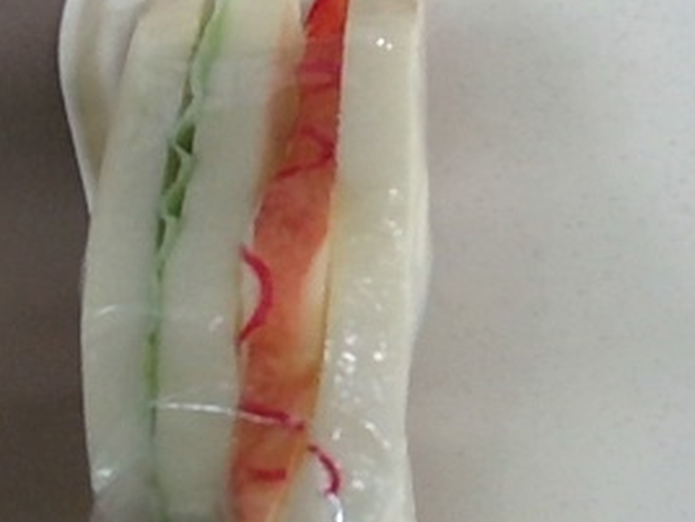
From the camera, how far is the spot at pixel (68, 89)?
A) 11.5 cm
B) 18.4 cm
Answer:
B
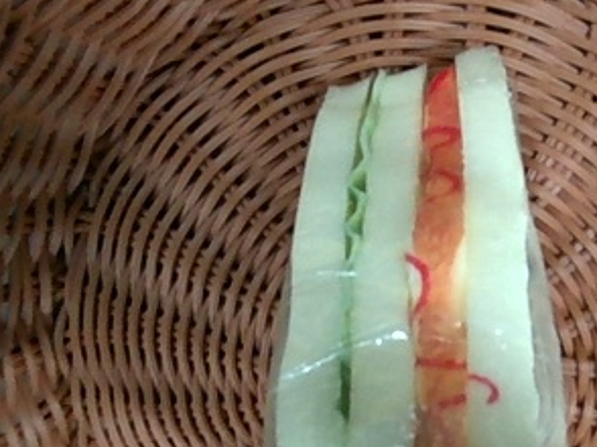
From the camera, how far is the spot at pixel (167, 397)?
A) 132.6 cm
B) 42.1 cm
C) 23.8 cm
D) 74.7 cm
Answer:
C
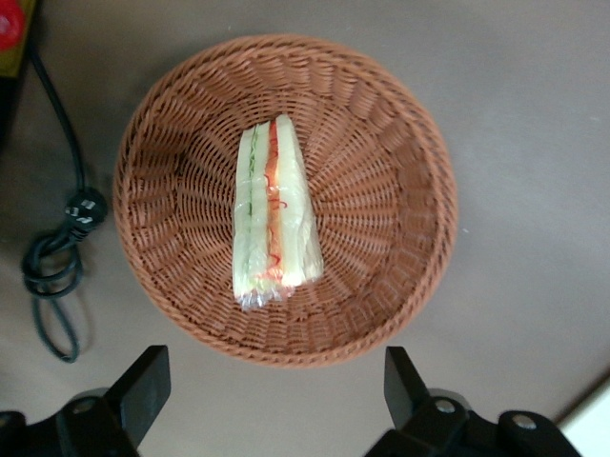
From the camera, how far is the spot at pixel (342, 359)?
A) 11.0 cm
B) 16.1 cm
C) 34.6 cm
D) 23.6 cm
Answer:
C
